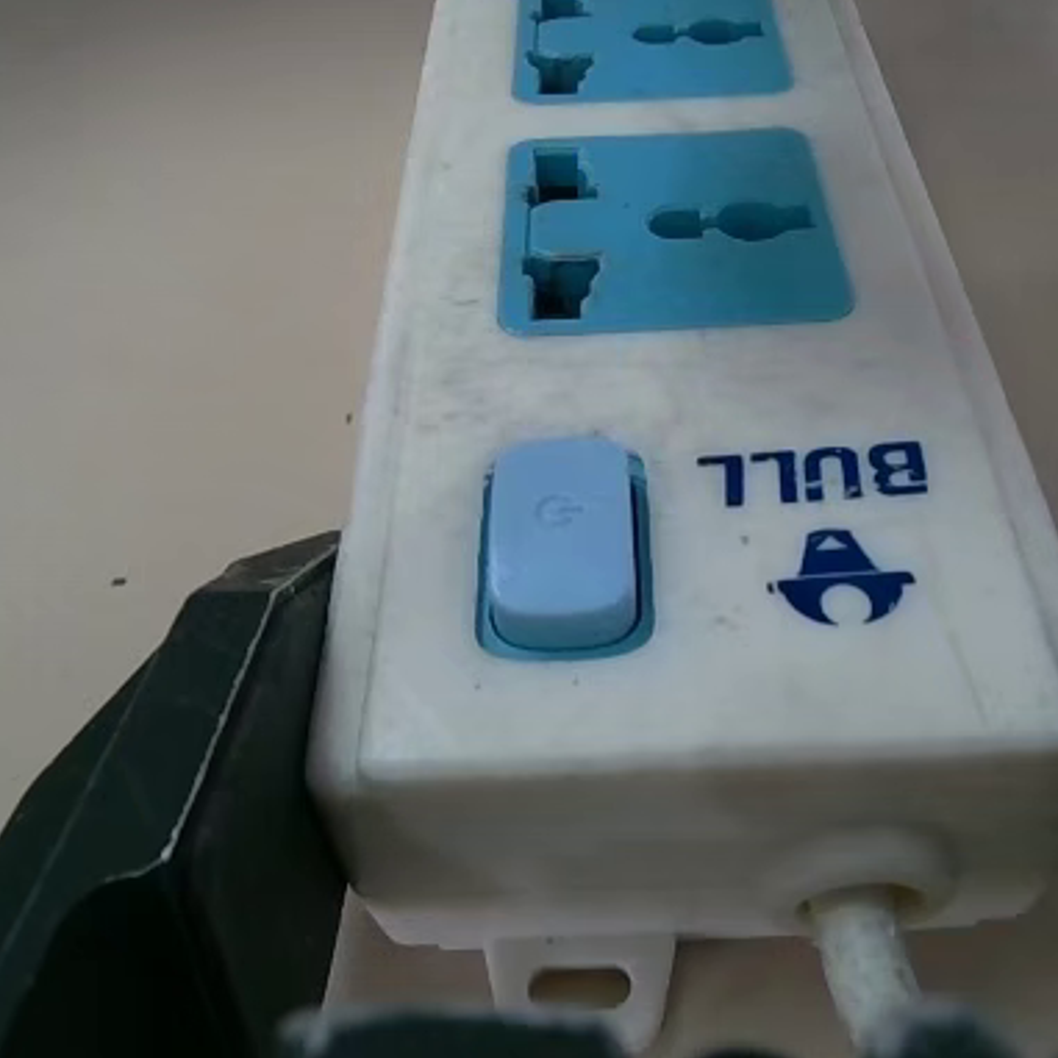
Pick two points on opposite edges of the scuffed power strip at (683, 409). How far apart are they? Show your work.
Physical span ≈ 5.5 cm
Endpoints: (345, 536), (964, 305)
Span in pixels = √((964 − 345)² + (536 − 305)²) = 661 px
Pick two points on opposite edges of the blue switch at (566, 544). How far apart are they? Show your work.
Physical span ≈ 1.1 cm
Endpoints: (484, 544), (637, 544)
Span in pixels = 637 − 484 = 153 px
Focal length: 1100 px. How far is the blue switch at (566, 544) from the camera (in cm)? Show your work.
Depth = focal length × physical span / span in pixels = 1100 × 1.1 / 153 = 7.9 cm
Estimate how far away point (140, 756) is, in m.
0.063
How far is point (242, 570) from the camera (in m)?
0.080
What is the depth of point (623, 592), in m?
0.075
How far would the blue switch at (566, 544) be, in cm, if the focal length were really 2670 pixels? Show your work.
Depth = focal length × physical span / span in pixels = 2670 × 1.1 / 153 = 19.2 cm
